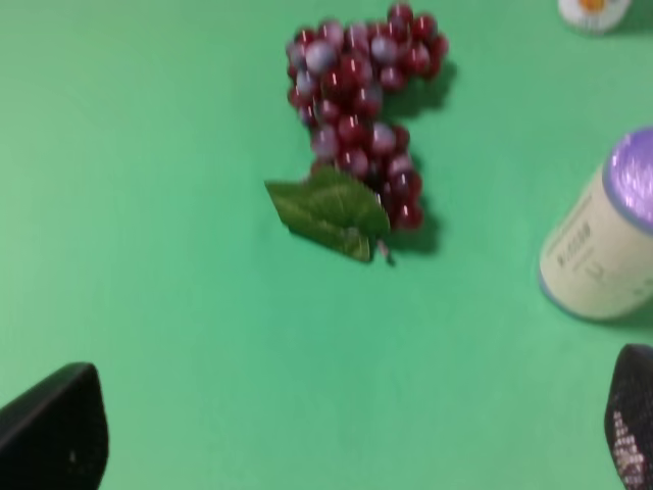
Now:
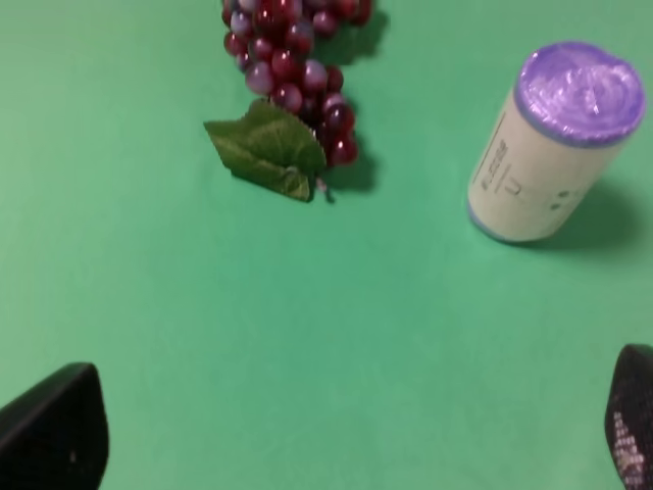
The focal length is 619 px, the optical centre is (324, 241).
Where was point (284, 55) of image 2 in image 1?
[351, 121]
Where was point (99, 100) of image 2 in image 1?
[160, 149]
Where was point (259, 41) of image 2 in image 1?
[326, 104]
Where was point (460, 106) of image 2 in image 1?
[530, 164]
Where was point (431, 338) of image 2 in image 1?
[497, 422]
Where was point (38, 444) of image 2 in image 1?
on the gripper
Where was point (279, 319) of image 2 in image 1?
[336, 392]
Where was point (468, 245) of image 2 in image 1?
[538, 319]
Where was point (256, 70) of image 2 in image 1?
[322, 134]
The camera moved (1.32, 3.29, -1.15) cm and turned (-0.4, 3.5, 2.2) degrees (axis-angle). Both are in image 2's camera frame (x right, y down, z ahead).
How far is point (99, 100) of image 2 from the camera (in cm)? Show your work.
Same point in image 1: (160, 149)
Lens distortion: small
With the camera's turn undone = (160, 149) rotated by (0.4, -3.5, -2.2) degrees = (115, 150)
Parallax in y = 150 − 100 = 50 px
Pixels from centre = 150 − 241 = -91 px
Depth = (focal length × move down − pixels from centre × move ahead) ÷ parallax = (619 × 3.29 − (-91) × (-1.15)) ÷ 50 = (2036.51 − 104.65) ÷ 50 = 1931.86 ÷ 50 = 38.6 cm
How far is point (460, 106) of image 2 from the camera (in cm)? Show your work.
Same point in image 1: (530, 164)
Lens distortion: small
With the camera's turn undone = (530, 164) rotated by (0.4, -3.5, -2.2) degrees = (486, 154)
Parallax in y = 154 − 106 = 48 px
Pixels from centre = 154 − 241 = -87 px
Depth = (focal length × move down − pixels from centre × move ahead) ÷ parallax = (619 × 3.29 − (-87) × (-1.15)) ÷ 48 = (2036.51 − 100.05) ÷ 48 = 1936.46 ÷ 48 = 40.3 cm
